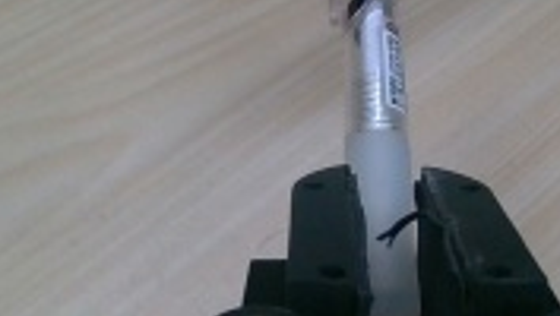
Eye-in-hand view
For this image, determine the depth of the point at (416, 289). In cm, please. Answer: 9.3
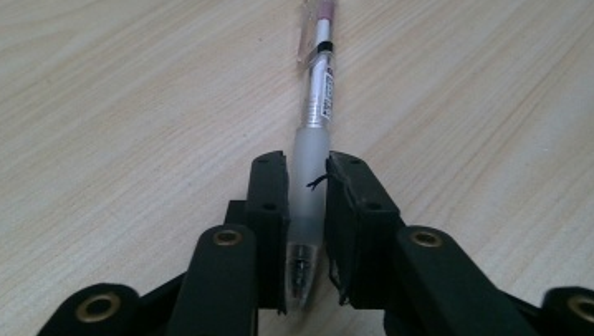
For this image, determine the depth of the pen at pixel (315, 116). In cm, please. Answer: 10.9
